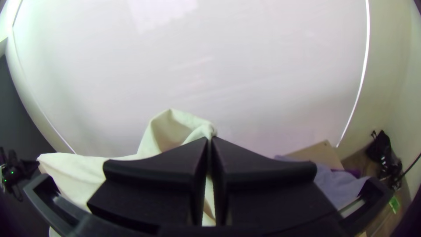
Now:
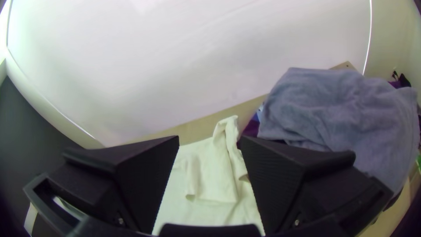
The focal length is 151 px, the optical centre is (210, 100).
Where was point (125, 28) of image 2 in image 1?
[139, 81]
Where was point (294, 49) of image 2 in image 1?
[283, 125]
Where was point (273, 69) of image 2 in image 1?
[261, 140]
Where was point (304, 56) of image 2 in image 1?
[289, 131]
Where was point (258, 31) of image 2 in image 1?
[256, 111]
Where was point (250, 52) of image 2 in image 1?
[245, 126]
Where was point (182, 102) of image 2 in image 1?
hidden
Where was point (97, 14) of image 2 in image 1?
[112, 55]
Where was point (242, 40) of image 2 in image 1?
[241, 116]
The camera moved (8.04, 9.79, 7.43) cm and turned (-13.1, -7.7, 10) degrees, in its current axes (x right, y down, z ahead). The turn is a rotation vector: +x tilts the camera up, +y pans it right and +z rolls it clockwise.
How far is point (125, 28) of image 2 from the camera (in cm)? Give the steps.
In image 1: (139, 81)
Lens distortion: too large to triangulate
Depth ~ 37.8 cm
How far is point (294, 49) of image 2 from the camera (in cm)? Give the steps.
In image 1: (283, 125)
Lens distortion: too large to triangulate
Depth ~ 44.1 cm
